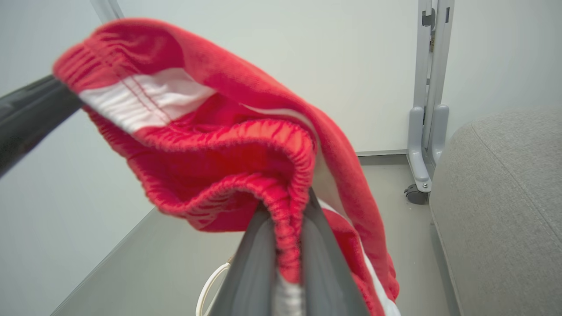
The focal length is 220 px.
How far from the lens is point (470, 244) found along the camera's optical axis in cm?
30.0

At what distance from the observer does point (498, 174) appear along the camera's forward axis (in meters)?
0.28

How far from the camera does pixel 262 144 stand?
0.07 metres

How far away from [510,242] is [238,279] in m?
0.33

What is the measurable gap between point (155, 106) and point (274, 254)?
69mm

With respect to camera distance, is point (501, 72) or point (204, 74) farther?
point (501, 72)

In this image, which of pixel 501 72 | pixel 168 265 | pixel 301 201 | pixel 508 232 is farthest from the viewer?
pixel 168 265

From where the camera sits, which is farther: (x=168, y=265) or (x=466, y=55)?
(x=168, y=265)

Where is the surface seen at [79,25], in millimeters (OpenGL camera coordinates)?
(-595, 395, -606)

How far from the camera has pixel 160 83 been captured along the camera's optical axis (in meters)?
0.08

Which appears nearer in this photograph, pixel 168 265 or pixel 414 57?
pixel 414 57

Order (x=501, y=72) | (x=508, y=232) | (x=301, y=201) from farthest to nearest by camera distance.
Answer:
(x=501, y=72)
(x=508, y=232)
(x=301, y=201)

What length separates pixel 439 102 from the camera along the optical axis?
24.97 inches

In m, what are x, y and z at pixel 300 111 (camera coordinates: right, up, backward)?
(0.008, 0.017, -0.079)

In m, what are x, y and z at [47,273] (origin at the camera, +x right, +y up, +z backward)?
(-0.629, -0.313, -0.546)

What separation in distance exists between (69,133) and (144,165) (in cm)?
75.1

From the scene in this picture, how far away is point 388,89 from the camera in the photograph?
0.66m

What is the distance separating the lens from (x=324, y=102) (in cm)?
74.2

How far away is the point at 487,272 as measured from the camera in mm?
259

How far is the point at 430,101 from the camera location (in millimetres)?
641

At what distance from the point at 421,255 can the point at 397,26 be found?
0.60 m

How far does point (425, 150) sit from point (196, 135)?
2.679 feet

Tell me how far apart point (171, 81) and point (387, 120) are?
0.75 meters
